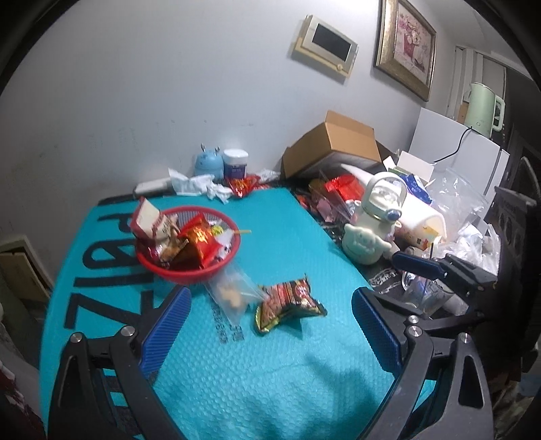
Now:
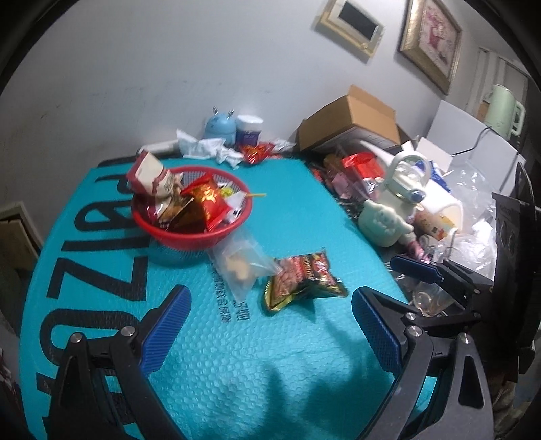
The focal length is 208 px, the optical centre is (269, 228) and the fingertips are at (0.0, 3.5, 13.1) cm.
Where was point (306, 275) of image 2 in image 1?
[288, 300]
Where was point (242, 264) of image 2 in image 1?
[235, 294]
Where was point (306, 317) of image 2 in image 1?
[293, 335]
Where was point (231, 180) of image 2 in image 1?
[220, 218]
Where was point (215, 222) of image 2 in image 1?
[209, 259]
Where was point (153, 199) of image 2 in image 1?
[153, 242]
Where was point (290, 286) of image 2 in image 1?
[276, 310]
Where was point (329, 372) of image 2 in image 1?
[316, 381]
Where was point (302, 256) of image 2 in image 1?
[285, 283]
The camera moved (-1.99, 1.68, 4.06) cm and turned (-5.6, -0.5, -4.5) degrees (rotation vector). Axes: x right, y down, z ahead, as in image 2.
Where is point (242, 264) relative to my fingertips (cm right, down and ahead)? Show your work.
Match in image 1: (235, 294)
Lens distortion: small
With the camera's turn undone = (235, 294) rotated by (5.6, 0.5, 4.5) degrees = (234, 269)
Shift in x = 234 − 242 = -8 px, too small to triangulate
Estimated depth ≈ 24.2 cm
Right of the camera = (x − centre x) × depth ÷ focal length = (242 − 269) × 24.2 ÷ 208 = -3.1 cm
Down from the camera = (y − centre y) × depth ÷ focal length = (264 − 228) × 24.2 ÷ 208 = 4.2 cm
Offset = (right, down, depth) − fingertips = (-3.1, 4.2, 24.2) − (0.0, 3.5, 13.1) = (-3.1, 0.7, 11.1) cm
Between the fingers? no
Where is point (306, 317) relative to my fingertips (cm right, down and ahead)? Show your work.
Match in image 1: (293, 335)
Lens distortion: significant, but it mostly cancels in the depth
With the camera's turn undone = (293, 335) rotated by (5.6, 0.5, 4.5) degrees = (286, 312)
Shift in x = 286 − 306 = -20 px
Pixels from centre = 286 − 269 = 17 px
Depth = (focal length × move right − pixels from centre × move ahead) ÷ shift = (208 × (-1.99) − 17 × 4.06) ÷ (-20) = (-413.92 − 69.02) ÷ (-20) = -482.94 ÷ (-20) = 24.1 cm
Right of the camera ≈ 4.6 cm
Down from the camera ≈ 11.1 cm
Offset = (right, down, depth) − fingertips = (4.6, 11.1, 24.1) − (0.0, 3.5, 13.1) = (4.6, 7.6, 11.0) cm
Between the fingers? no
